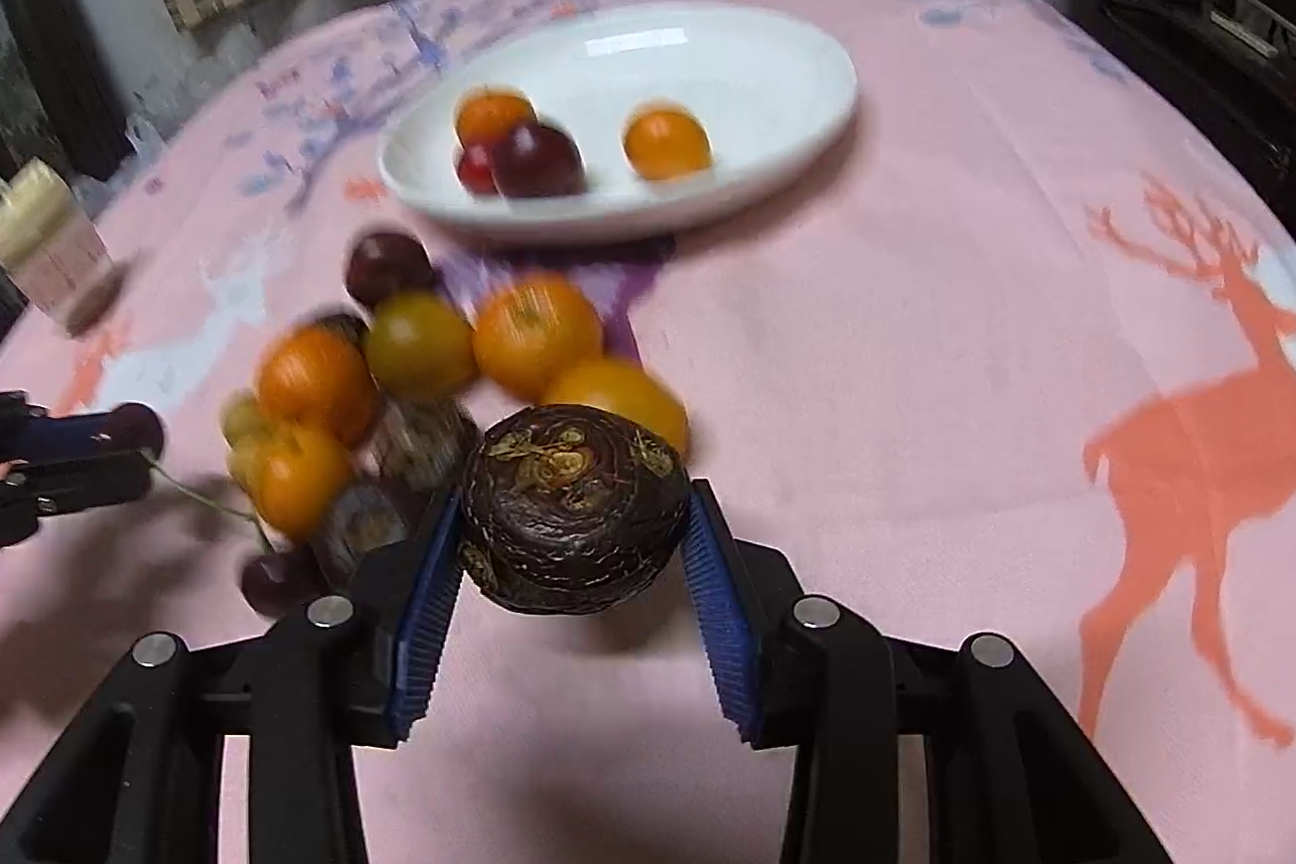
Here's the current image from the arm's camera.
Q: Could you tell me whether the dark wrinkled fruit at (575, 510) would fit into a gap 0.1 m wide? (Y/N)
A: Y
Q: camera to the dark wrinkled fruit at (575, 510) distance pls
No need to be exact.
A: 0.10 m
